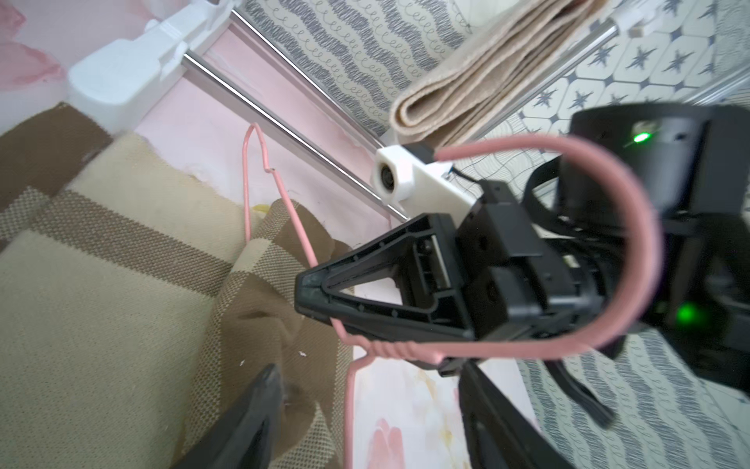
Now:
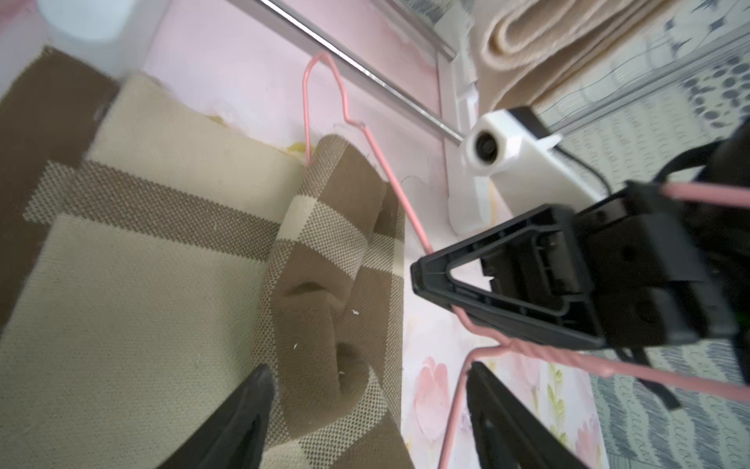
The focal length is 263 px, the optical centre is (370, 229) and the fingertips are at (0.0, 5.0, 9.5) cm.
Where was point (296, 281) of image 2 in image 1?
[247, 308]
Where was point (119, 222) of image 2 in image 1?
[81, 246]
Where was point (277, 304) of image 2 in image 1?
[227, 324]
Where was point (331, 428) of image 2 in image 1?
[282, 459]
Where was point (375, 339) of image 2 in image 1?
[323, 382]
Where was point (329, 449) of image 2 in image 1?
out of view
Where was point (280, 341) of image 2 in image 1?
[227, 360]
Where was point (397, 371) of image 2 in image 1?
[347, 420]
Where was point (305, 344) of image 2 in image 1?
[252, 361]
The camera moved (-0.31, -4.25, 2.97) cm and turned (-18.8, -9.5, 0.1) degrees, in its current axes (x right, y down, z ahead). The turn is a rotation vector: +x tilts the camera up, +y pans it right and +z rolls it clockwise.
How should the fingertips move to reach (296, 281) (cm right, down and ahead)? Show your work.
Match in image 1: (247, 308)
Lens distortion: small
Corrected for the turn = (247, 308) rotated by (18.8, 9.5, -0.1) degrees = (301, 218)
Shift in y = 218 − 281 = -63 px
Pixels from centre = 218 − 229 = -11 px
Depth = (focal length × move down − pixels from centre × move ahead) ÷ shift = (263 × (-4.25) − (-11) × 2.97) ÷ (-63) = (-1117.75 − (-32.67)) ÷ (-63) = -1085.08 ÷ (-63) = 17.2 cm
Right of the camera ≈ -4.9 cm
Down from the camera ≈ 3.2 cm
Offset = (right, down, depth) − fingertips = (-4.9, 3.2, 17.2) − (0.0, 5.0, 9.5) = (-4.9, -1.8, 7.7) cm
Would closing now pinch that exact spot? no
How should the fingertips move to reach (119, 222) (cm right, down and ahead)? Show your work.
Match in image 1: (81, 246)
Lens distortion: small
Corrected for the turn = (81, 246) rotated by (18.8, 9.5, -0.1) degrees = (156, 162)
Shift in y = 162 − 222 = -60 px
Pixels from centre = 162 − 229 = -67 px
Depth = (focal length × move down − pixels from centre × move ahead) ÷ shift = (263 × (-4.25) − (-67) × 2.97) ÷ (-60) = (-1117.75 − (-198.99)) ÷ (-60) = -918.76 ÷ (-60) = 15.3 cm
Right of the camera = (x − centre x) × depth ÷ focal length = (119 − 370) × 15.3 ÷ 263 = -14.6 cm
Down from the camera = (y − centre y) × depth ÷ focal length = (222 − 229) × 15.3 ÷ 263 = -0.4 cm
Offset = (right, down, depth) − fingertips = (-14.6, -0.4, 15.3) − (0.0, 5.0, 9.5) = (-14.6, -5.4, 5.8) cm
Would closing now pinch that exact spot? no
